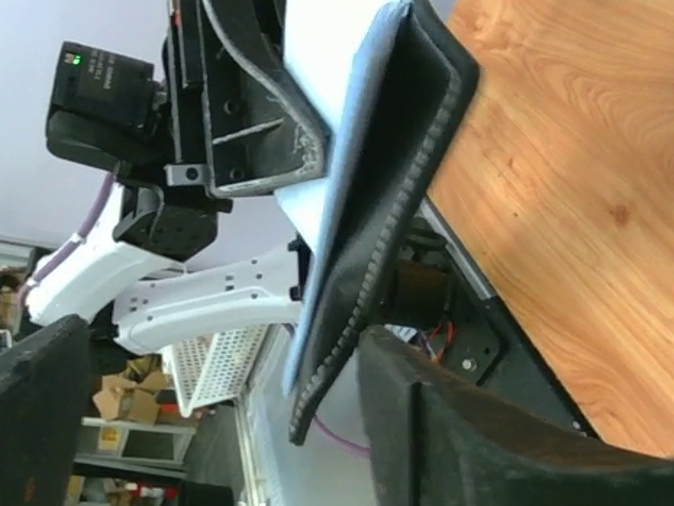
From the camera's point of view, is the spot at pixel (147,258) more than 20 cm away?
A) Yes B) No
A
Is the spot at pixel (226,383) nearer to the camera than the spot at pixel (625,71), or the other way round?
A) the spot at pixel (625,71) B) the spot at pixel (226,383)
A
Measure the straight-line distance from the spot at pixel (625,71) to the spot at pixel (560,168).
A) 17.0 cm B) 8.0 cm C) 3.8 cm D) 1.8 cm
B
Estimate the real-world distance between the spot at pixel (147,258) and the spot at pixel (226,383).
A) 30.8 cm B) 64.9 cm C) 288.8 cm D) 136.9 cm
B
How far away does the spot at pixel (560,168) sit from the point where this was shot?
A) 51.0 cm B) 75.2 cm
A
